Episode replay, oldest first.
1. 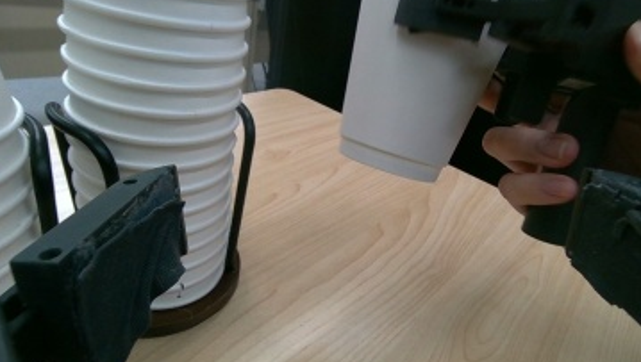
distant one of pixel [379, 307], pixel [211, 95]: pixel [379, 307]
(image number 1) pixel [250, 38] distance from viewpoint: 74.6 inches
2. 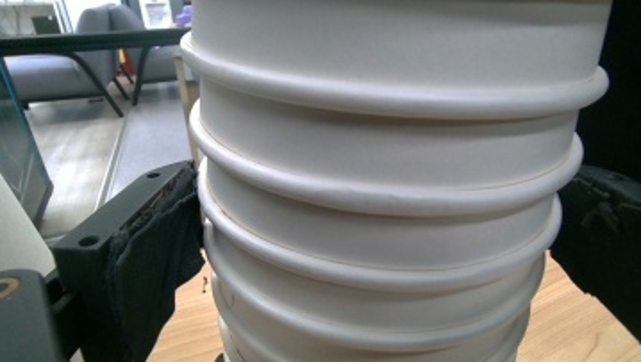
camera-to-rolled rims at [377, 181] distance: 2.0 inches
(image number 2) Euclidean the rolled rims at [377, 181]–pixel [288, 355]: 1.5 inches
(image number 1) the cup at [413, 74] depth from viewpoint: 7.1 inches
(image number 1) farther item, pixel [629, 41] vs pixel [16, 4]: pixel [16, 4]
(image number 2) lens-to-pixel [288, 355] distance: 2.7 inches
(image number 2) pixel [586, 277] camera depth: 3.2 inches
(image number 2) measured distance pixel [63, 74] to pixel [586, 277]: 128.0 inches
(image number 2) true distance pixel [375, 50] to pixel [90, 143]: 111.5 inches
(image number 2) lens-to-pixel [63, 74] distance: 105.2 inches
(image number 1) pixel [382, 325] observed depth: 10.8 inches
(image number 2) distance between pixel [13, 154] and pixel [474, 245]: 72.0 inches
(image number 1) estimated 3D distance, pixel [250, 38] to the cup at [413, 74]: 73.8 inches
